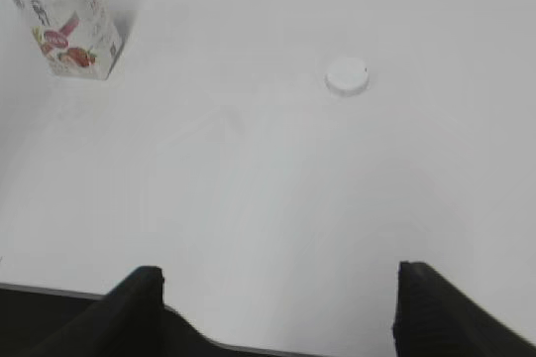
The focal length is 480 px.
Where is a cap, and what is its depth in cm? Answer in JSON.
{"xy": [347, 77], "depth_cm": 44.5}
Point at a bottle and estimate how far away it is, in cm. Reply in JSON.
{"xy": [66, 21], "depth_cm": 40.9}
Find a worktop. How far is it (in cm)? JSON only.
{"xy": [263, 176], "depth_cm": 40.5}
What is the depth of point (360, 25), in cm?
48.9
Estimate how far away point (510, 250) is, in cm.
36.5
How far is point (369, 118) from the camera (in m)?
0.431
